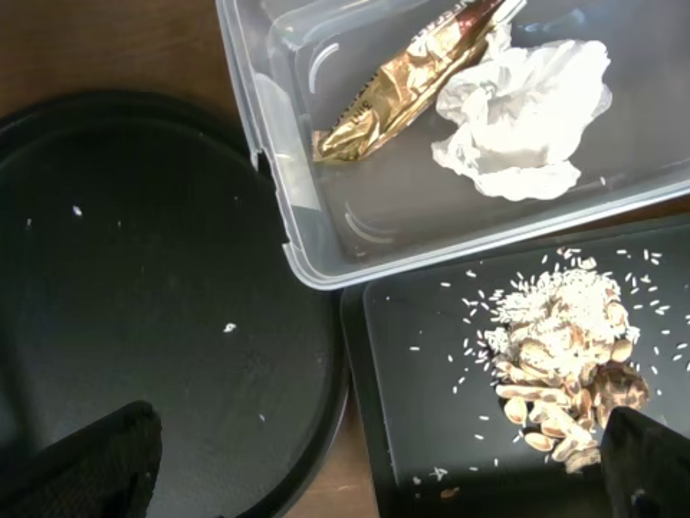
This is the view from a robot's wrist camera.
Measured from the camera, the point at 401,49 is 30cm away.
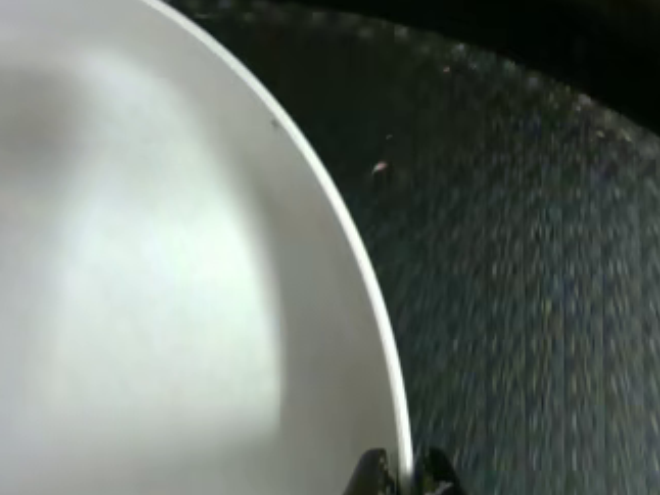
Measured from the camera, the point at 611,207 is 11cm away.
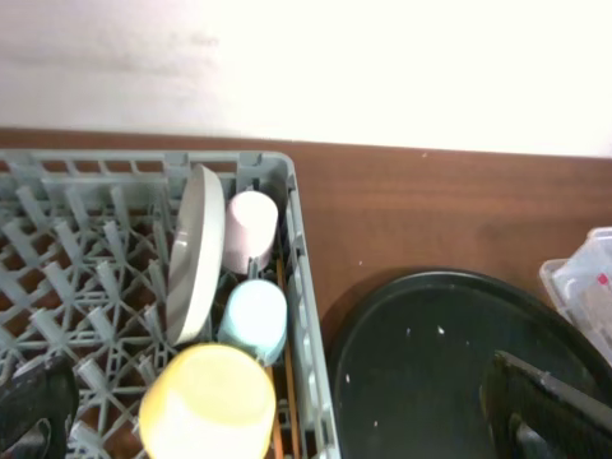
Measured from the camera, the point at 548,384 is 8cm away.
